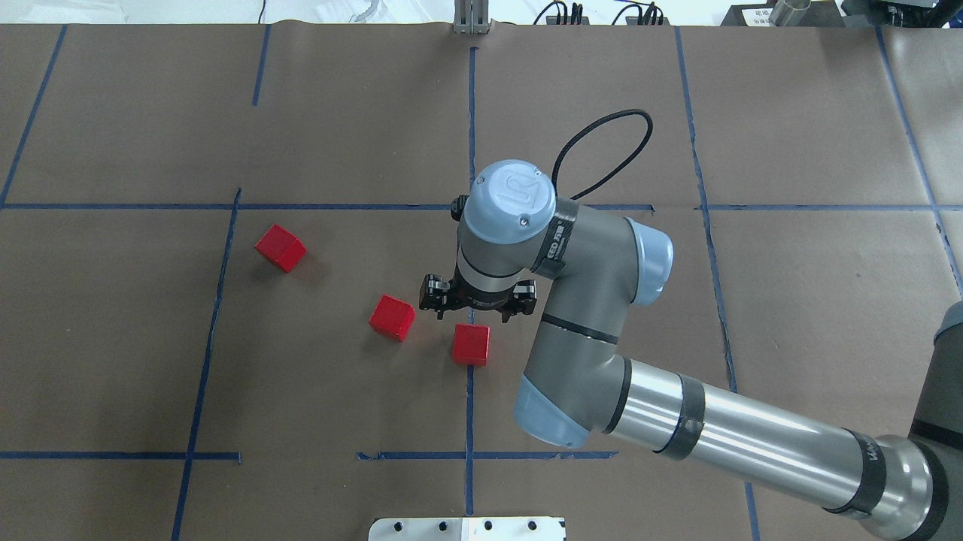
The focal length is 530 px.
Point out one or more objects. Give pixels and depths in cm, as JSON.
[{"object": "aluminium frame post", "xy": [469, 16], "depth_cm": 99.2}]
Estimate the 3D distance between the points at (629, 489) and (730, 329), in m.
0.29
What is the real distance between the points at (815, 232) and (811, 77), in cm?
32.7
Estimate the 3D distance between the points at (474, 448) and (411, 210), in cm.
39.9
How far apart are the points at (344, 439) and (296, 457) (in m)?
0.07
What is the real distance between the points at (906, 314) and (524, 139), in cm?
68.1
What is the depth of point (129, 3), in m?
1.20
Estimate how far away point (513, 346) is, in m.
0.81
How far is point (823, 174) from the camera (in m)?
0.93
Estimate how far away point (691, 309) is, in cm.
83.8
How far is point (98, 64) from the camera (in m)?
1.00
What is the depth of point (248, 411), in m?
0.77
